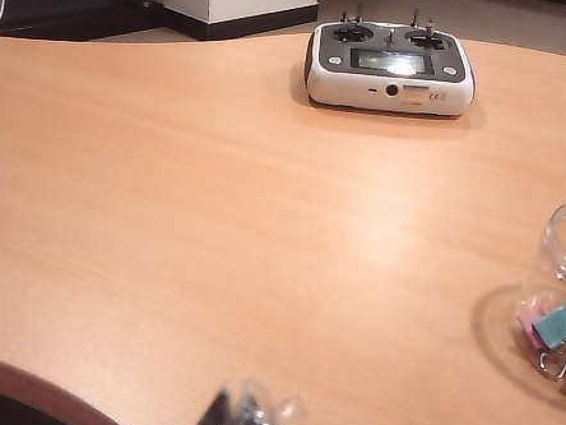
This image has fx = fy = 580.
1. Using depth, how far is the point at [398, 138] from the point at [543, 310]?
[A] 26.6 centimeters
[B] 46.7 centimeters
[A]
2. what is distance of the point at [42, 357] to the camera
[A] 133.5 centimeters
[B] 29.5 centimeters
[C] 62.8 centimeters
[B]
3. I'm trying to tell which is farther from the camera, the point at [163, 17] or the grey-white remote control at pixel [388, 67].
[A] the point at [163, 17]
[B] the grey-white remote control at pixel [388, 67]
[A]
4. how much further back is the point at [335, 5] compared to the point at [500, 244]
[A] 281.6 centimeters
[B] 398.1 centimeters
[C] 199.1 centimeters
[B]
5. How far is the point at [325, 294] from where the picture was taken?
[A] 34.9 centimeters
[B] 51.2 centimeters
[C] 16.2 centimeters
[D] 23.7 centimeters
[A]
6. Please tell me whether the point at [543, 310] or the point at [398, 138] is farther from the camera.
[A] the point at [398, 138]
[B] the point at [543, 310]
[A]
